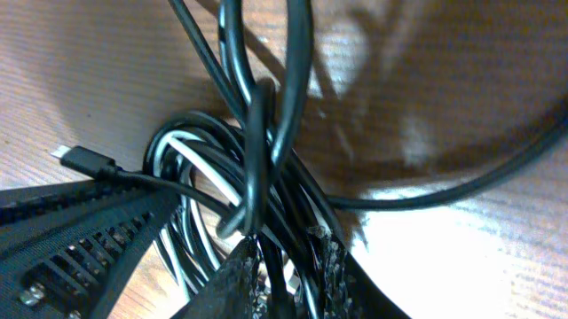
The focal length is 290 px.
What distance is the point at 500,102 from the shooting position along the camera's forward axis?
0.074 metres

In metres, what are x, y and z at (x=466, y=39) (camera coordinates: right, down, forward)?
(0.047, -0.030, 0.072)

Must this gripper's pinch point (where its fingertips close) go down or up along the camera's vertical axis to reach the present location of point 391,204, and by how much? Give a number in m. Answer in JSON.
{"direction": "up", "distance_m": 0.019}

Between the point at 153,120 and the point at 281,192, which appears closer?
the point at 281,192

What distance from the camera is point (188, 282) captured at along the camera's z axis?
0.171 meters

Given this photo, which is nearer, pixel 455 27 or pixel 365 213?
pixel 455 27

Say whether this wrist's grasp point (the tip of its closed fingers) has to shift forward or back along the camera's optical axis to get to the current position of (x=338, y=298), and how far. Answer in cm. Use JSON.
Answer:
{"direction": "back", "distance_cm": 3.3}

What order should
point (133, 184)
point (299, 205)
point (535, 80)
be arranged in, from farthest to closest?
1. point (133, 184)
2. point (299, 205)
3. point (535, 80)

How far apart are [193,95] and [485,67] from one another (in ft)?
0.330

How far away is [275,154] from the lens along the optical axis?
0.257 feet

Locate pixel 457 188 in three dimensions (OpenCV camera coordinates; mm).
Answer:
(53, 9, 87)

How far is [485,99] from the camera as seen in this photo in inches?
2.96

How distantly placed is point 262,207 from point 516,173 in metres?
0.071

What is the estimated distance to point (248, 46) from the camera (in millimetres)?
100

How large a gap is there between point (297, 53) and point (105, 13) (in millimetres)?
102

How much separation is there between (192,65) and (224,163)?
4.2 cm

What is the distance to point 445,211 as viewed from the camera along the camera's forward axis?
0.092 m

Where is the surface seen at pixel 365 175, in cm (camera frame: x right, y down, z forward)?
(2.9, 0.6, 10.0)

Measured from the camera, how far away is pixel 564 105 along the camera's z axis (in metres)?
0.069

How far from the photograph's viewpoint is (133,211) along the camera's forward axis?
4.90 inches

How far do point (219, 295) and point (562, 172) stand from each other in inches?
3.59

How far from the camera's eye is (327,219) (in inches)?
3.87

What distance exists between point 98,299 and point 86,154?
0.202 feet

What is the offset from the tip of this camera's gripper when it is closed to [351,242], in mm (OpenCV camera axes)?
(28, -1, 19)

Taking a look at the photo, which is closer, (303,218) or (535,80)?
(535,80)

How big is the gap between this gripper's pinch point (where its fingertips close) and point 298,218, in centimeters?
1.6

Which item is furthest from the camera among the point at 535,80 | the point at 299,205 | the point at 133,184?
the point at 133,184
